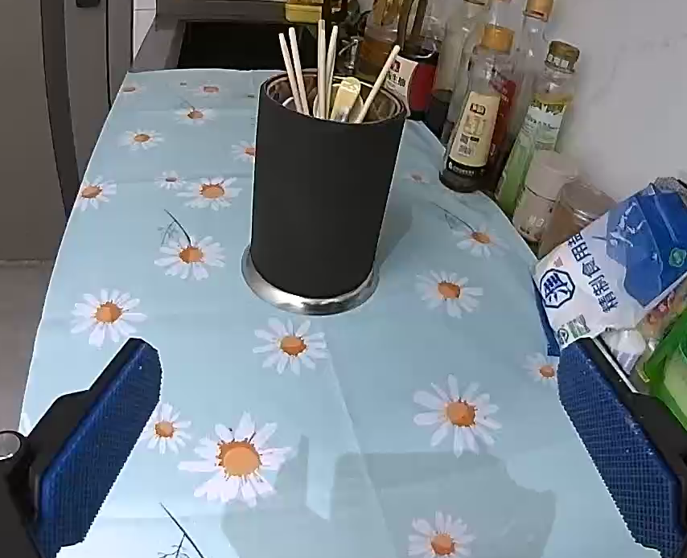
How far is the bottles @ x=490, y=104 from where the picture was taken (inches)? Roughly is fine. Answer: 20
From the camera's point of view, which is nearer: the spot at x=121, y=23 or the blue salt bag @ x=623, y=260? Answer: blue salt bag @ x=623, y=260
Tell me the distance between the camera and the black holder @ x=325, y=200. Measure in inches. Roughly is fine. Answer: 13
How far back from the lens is the bench @ x=361, y=522 (inches)? Roughly is fine. Answer: 11
What is the true 3D distance from the bottles @ x=490, y=104 to the black holder @ x=325, y=200 (inches)? Roughly is fine. Answer: 11
